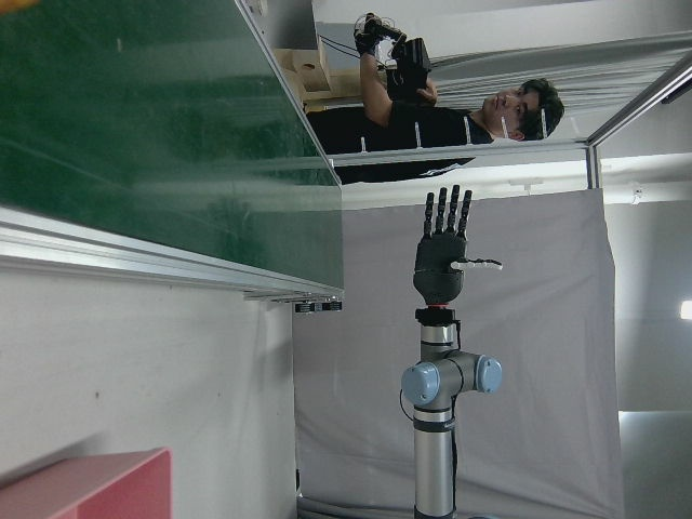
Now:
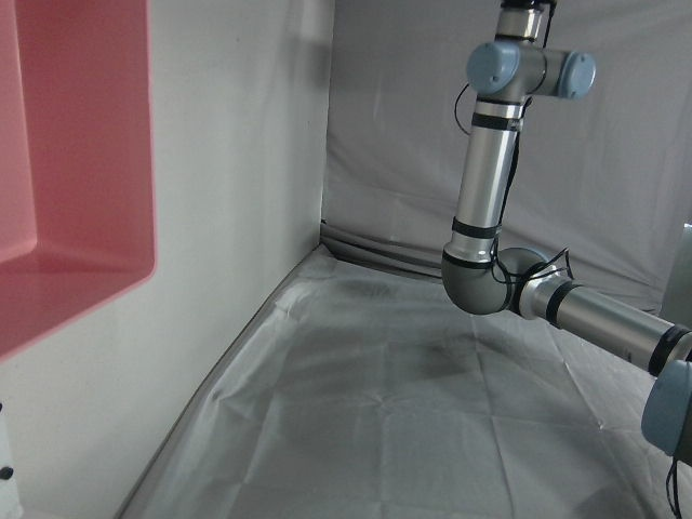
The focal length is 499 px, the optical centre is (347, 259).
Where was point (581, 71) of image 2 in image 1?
[489, 372]
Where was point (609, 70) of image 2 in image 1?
[519, 336]
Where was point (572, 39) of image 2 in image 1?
[483, 315]
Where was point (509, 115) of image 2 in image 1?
[442, 419]
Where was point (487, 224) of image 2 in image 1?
[443, 512]
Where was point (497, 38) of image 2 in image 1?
[422, 345]
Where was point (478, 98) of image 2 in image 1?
[415, 407]
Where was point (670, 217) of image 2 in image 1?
[606, 449]
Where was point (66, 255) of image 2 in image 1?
out of view
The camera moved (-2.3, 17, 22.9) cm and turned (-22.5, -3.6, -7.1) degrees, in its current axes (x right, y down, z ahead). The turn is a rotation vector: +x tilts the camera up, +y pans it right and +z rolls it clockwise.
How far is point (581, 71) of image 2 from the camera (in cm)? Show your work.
Same point in image 1: (489, 372)
Lens distortion: small
Without the rotation = (489, 372) rotated by (22.5, 3.6, 7.1) degrees = (518, 193)
Shift in y = 193 - 71 = 122 px
Pixels from centre = 193 - 259 = -66 px
Depth = (focal length * move down - pixels from centre * move ahead) / shift = (499 * 17 - (-66) * 22.9) / 122 = (8483 - (-1511.4)) / 122 = 9994.4 / 122 = 81.9 cm
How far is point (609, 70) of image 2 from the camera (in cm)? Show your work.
Same point in image 1: (519, 336)
Lens distortion: small
Without the rotation = (519, 336) rotated by (22.5, 3.6, 7.1) degrees = (558, 161)
Shift in y = 161 - 70 = 91 px
Pixels from centre = 161 - 259 = -98 px
Depth = (focal length * move down - pixels from centre * move ahead) / shift = (499 * 17 - (-98) * 22.9) / 91 = (8483 - (-2244.2)) / 91 = 10727.2 / 91 = 117.9 cm
